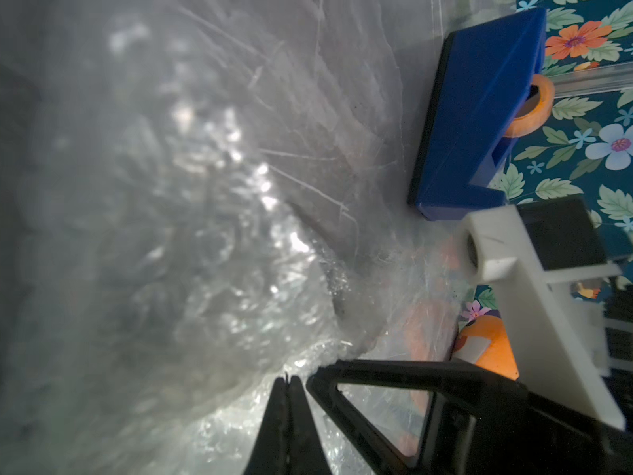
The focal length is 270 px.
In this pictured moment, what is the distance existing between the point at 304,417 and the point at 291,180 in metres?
0.09

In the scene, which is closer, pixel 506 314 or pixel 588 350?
pixel 588 350

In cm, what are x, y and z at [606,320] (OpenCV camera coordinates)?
(12.0, 3.2, 11.9)

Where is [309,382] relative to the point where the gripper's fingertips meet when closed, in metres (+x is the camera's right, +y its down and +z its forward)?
(0.003, 0.022, 0.047)

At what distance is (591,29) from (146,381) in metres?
0.79

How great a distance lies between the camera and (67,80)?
6.4 centimetres

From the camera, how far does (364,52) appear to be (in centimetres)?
16.1

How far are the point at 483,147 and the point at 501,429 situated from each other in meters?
0.19

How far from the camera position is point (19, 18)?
0.06m

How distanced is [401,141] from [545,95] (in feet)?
0.38

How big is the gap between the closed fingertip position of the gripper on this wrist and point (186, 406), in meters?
0.05

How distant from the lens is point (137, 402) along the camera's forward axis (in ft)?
0.29

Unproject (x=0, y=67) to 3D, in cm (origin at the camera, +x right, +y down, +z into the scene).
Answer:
(-7.3, -3.7, 5.6)

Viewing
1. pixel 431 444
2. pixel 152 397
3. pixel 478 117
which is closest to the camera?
pixel 152 397

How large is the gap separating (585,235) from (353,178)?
0.11 m

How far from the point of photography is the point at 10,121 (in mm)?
58

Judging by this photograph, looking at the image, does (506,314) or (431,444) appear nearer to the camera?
(431,444)

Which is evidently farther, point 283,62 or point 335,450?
point 335,450

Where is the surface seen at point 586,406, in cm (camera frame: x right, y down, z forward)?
(9.2, 5.4, 9.8)

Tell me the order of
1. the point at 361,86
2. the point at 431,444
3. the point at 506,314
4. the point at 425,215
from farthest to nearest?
the point at 425,215 > the point at 361,86 > the point at 506,314 > the point at 431,444

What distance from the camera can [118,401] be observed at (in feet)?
0.27

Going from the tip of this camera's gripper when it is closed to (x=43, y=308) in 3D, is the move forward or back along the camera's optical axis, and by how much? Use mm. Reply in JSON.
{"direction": "back", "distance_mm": 29}

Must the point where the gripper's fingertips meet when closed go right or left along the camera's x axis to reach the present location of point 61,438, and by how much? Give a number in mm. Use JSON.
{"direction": "left", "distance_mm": 69}

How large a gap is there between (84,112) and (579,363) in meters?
0.18

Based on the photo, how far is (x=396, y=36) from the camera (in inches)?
7.33

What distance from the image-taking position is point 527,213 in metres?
0.13

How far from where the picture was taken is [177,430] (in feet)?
0.33
